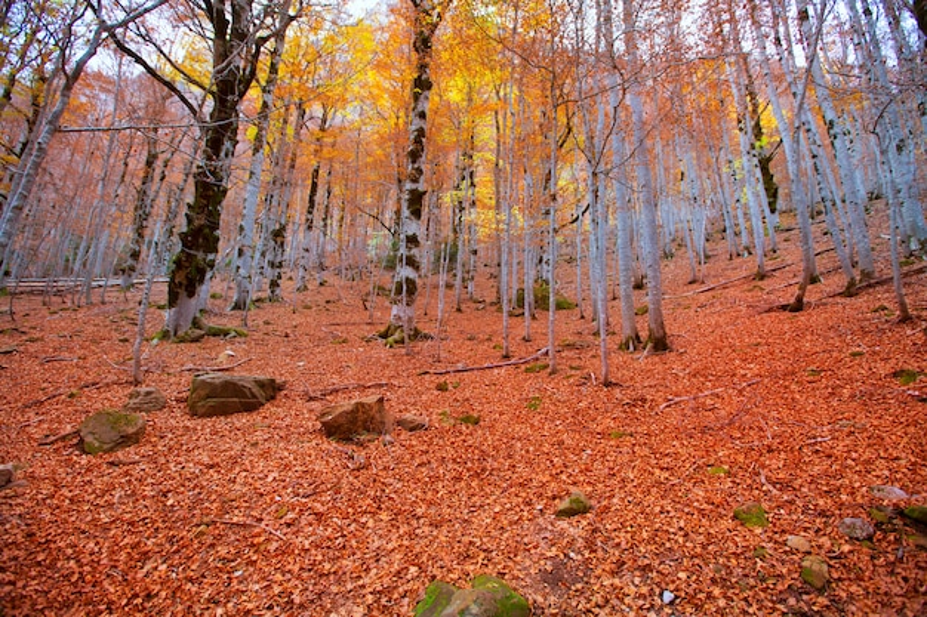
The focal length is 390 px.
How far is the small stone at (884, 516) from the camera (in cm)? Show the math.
Endpoints: (869, 514), (896, 514)
True size ~ 17.9 cm
Size in the image = 896 - 869 = 27 px
Distance from the camera = focal length * true size / size in the image = 390 * 17.9 / 27 = 258.6 cm
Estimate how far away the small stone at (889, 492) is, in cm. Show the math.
Endpoints: (870, 491), (908, 495)
True size ~ 27.1 cm
Size in the image = sqrt((908 - 870)**2 + (495 - 491)**2) = 38 px
Distance from the camera = focal length * true size / size in the image = 390 * 27.1 / 38 = 278.1 cm
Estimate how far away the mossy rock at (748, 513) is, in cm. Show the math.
Endpoints: (733, 515), (766, 515)
True size ~ 24.3 cm
Size in the image = 766 - 733 = 33 px
Distance from the camera = focal length * true size / size in the image = 390 * 24.3 / 33 = 287.2 cm
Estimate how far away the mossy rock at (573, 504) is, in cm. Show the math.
Endpoints: (555, 514), (591, 504)
True size ~ 30.6 cm
Size in the image = sqrt((591 - 555)**2 + (514 - 504)**2) = 37 px
Distance from the camera = focal length * true size / size in the image = 390 * 30.6 / 37 = 322.5 cm
